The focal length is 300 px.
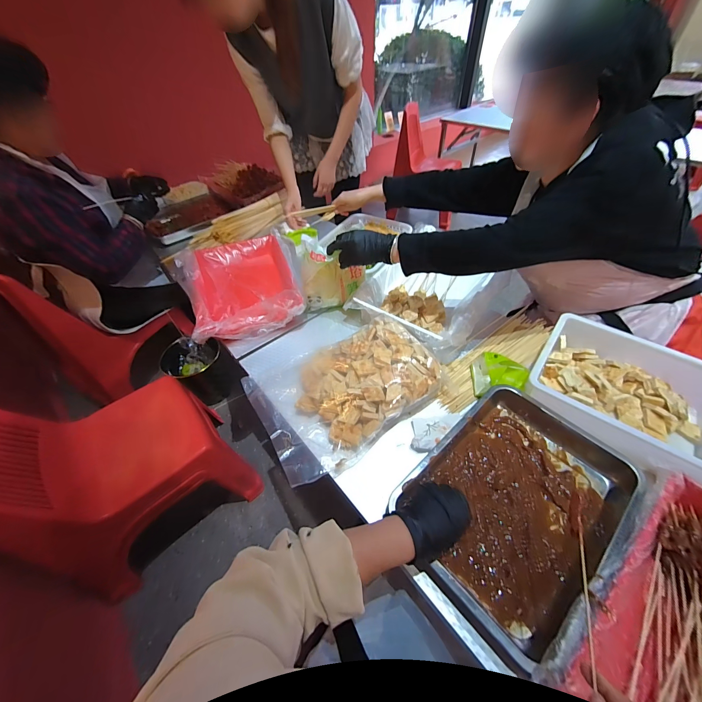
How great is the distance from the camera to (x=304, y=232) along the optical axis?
104.1 centimetres

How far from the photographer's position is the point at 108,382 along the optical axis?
119.2 centimetres

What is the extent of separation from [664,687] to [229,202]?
1596mm

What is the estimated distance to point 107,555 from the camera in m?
0.769

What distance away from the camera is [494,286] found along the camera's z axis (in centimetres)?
76.2

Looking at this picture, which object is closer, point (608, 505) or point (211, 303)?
point (608, 505)

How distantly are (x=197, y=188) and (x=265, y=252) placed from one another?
73.2 centimetres

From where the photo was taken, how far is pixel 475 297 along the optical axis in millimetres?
731

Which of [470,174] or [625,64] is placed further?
[470,174]

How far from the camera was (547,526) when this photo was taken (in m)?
0.470

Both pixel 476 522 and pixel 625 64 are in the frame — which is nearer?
pixel 476 522

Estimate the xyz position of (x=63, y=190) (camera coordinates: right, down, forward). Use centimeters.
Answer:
(-81.5, -45.6, 85.8)

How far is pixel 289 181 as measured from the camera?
1051 millimetres

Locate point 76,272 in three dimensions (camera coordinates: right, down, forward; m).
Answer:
(-0.829, -0.238, 0.915)

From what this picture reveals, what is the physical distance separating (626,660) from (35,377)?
197.1 centimetres

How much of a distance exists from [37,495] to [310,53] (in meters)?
1.336

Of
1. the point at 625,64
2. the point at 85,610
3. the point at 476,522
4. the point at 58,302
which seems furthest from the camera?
the point at 58,302

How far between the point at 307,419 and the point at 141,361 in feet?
3.372

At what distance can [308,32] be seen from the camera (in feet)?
2.808

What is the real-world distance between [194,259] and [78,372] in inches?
26.69

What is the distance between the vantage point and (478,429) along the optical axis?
58.1 cm

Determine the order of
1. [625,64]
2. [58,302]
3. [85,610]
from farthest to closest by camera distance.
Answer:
[58,302]
[85,610]
[625,64]

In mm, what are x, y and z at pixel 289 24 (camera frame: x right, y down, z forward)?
(-170, -901, 833)
